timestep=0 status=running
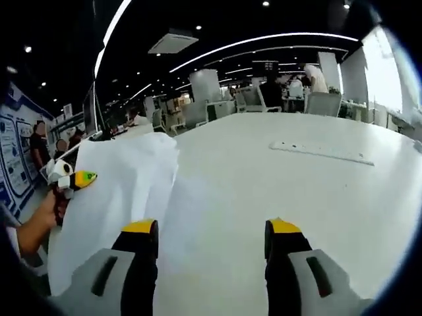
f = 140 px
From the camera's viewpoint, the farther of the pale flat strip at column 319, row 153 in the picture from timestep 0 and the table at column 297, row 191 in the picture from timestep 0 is the pale flat strip.
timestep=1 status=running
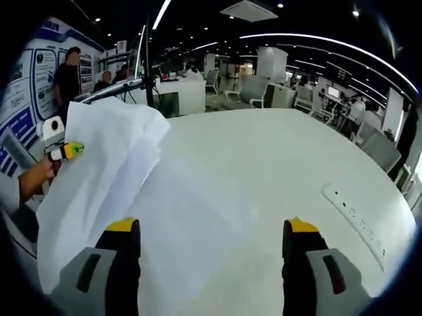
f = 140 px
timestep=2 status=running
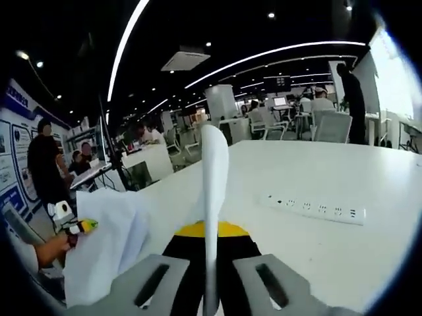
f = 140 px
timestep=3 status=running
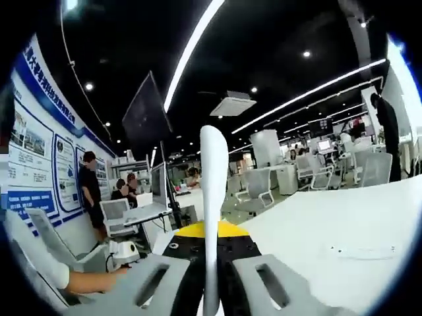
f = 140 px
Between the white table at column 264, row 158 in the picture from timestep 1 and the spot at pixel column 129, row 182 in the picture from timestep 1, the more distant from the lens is the white table at column 264, row 158 in the picture from timestep 1.
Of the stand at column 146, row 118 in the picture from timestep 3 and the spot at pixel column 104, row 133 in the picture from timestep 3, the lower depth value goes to the stand at column 146, row 118 in the picture from timestep 3.
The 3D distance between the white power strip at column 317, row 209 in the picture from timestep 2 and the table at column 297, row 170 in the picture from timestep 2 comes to 211 millimeters.
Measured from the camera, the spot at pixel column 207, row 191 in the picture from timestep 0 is 220 millimeters away.
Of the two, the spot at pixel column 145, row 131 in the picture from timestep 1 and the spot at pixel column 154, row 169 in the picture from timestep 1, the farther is the spot at pixel column 154, row 169 in the picture from timestep 1.
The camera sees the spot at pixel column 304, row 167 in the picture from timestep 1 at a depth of 265 millimeters.
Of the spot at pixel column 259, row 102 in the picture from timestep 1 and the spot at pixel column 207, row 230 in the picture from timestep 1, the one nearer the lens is the spot at pixel column 207, row 230 in the picture from timestep 1.
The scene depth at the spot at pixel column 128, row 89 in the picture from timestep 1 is 430 millimeters.
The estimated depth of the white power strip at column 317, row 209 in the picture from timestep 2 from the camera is 230 millimeters.
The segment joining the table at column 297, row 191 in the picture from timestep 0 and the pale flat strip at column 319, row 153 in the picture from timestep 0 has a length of 153 millimeters.
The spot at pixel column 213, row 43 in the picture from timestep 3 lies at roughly 1657 millimeters from the camera.
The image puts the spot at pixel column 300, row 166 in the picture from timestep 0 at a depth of 227 millimeters.
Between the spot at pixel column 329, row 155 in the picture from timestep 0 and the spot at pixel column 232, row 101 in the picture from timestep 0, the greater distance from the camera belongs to the spot at pixel column 232, row 101 in the picture from timestep 0.
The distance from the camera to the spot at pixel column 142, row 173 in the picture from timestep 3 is 4341 millimeters.
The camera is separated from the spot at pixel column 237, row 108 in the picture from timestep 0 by 3417 millimeters.
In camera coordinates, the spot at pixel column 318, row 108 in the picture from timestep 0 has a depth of 795 millimeters.
